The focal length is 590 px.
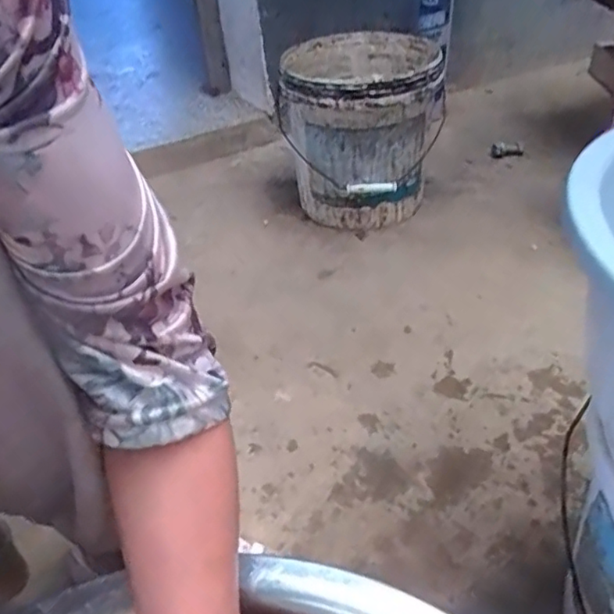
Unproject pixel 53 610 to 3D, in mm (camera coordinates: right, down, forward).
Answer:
(-149, 178, 348)

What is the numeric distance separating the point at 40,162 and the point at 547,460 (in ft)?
1.88

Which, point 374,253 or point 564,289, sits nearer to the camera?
point 564,289

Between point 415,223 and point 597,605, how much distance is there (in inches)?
27.06

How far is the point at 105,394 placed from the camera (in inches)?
11.17

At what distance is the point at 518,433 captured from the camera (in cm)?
65.4

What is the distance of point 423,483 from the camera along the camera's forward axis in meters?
0.60

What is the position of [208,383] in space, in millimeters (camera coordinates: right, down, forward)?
(-53, 41, 317)

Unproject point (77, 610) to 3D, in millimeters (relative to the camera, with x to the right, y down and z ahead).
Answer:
(-135, 178, 349)

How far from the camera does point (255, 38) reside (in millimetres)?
1183

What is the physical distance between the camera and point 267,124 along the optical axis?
126.1cm

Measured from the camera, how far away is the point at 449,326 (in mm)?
796

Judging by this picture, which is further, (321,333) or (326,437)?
(321,333)

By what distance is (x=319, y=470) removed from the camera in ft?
2.03

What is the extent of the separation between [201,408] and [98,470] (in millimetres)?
79

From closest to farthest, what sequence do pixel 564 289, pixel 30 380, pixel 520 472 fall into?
pixel 30 380 < pixel 520 472 < pixel 564 289

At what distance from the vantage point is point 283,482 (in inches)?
23.96

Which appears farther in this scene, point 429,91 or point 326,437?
point 429,91

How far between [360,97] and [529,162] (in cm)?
46.7

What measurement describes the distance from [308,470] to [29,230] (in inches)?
17.70

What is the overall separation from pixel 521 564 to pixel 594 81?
1.36m

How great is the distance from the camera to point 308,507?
586 mm

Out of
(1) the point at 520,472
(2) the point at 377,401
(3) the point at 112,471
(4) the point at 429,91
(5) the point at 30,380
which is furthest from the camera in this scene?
(4) the point at 429,91
